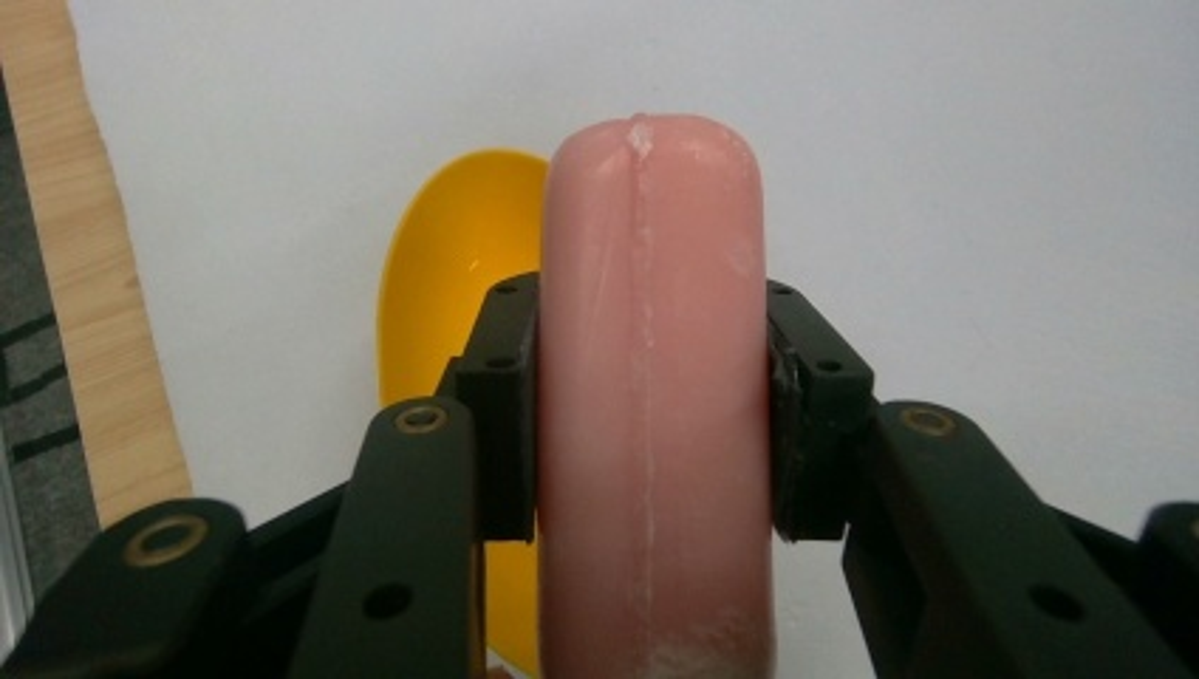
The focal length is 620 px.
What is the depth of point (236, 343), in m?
0.20
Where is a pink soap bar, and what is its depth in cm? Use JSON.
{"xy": [651, 363], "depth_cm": 7.7}
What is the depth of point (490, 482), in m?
0.08
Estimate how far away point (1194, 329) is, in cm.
20.3
